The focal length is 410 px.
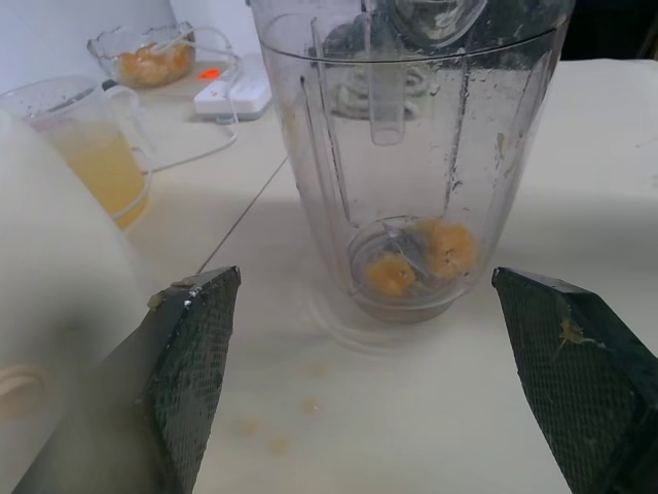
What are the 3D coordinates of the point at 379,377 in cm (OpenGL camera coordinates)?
(2.9, -7.0, -22.3)

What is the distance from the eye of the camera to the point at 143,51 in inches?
24.53

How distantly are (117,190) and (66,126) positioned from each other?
0.07 m

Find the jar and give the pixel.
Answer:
(411, 154)

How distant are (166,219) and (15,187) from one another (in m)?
0.22

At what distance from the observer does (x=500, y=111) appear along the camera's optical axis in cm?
14.8

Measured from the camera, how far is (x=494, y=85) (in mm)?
137

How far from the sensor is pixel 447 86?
0.428 ft

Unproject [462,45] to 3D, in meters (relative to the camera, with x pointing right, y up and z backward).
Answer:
(0.040, 0.060, -0.120)

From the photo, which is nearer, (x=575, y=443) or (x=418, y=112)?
(x=575, y=443)

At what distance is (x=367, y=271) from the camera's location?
0.21 m

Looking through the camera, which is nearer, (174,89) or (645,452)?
(645,452)

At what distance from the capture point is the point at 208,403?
0.08 m

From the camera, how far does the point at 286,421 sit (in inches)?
8.29

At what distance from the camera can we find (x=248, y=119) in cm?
48.9

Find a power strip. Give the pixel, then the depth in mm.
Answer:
(235, 98), 475 mm

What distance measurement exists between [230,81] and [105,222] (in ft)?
1.27

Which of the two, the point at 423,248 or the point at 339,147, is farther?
the point at 423,248

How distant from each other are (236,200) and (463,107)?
0.26 metres
